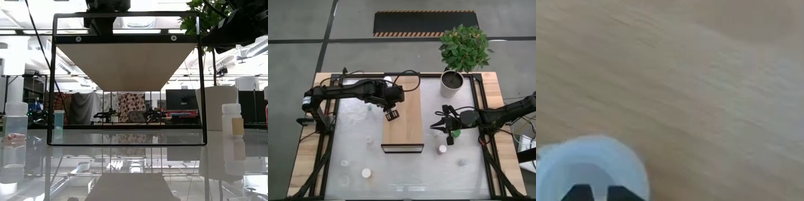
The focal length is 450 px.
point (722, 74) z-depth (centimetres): 18.7
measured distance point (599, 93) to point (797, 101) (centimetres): 7.6
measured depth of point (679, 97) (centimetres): 18.5
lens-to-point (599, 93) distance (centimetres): 18.4
